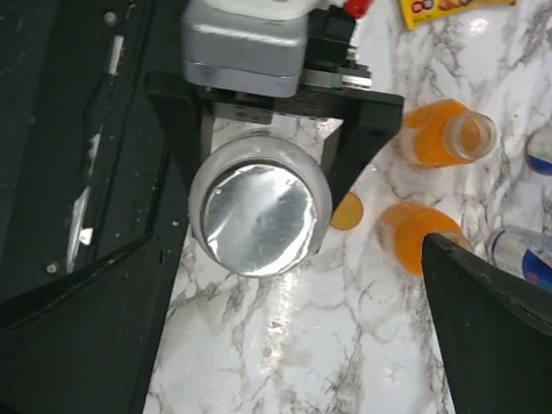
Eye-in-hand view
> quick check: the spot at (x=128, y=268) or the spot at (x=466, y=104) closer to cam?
the spot at (x=128, y=268)
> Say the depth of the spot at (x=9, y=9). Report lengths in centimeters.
roughly 41.9 centimeters
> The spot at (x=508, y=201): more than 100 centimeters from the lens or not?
no
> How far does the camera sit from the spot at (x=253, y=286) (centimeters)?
roughly 46.9 centimeters
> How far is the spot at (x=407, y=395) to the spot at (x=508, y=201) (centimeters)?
roughly 23.8 centimeters
